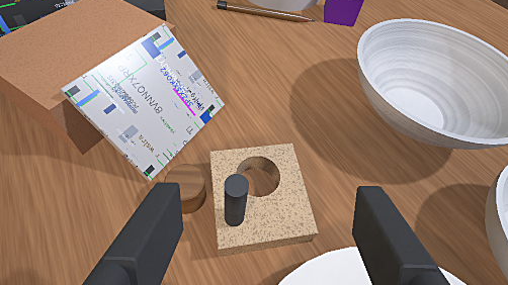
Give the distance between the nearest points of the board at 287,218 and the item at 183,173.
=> About 5 millimeters
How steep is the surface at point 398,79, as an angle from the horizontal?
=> About 43°
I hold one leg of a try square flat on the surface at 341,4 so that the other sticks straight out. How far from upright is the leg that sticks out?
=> About 90°
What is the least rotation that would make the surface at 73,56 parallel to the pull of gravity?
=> About 90°
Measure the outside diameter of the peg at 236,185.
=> About 13 millimeters
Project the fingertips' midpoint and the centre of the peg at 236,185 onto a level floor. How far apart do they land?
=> About 25 millimeters
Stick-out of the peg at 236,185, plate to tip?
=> About 46 millimeters
